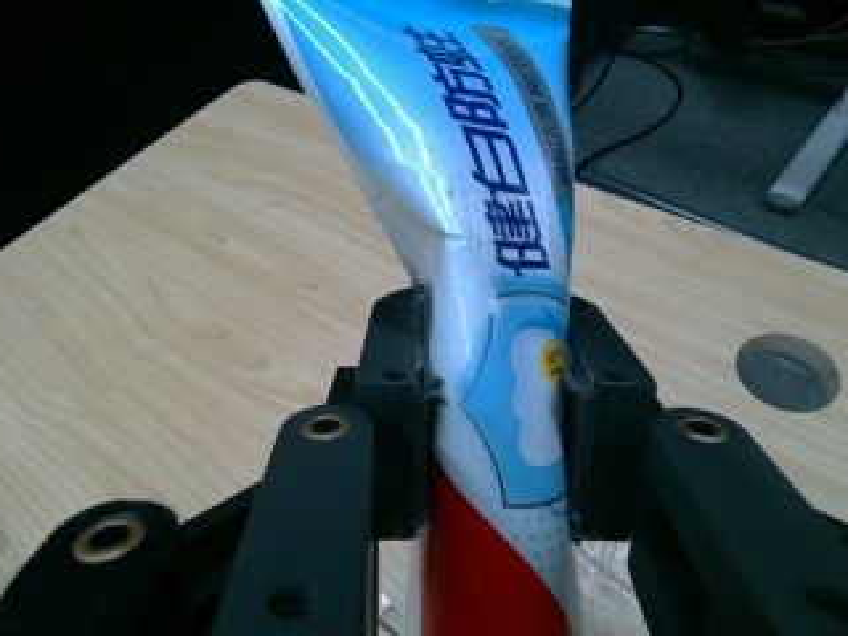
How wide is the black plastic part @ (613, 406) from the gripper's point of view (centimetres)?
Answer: ~1.5 centimeters.
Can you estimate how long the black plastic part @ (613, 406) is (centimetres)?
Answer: ~3.7 centimeters.
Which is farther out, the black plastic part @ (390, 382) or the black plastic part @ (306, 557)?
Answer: The black plastic part @ (390, 382).
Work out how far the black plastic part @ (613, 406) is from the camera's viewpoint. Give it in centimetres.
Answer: ~9.3 centimeters.
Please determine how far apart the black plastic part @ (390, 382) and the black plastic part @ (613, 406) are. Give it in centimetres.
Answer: ~3.6 centimeters.
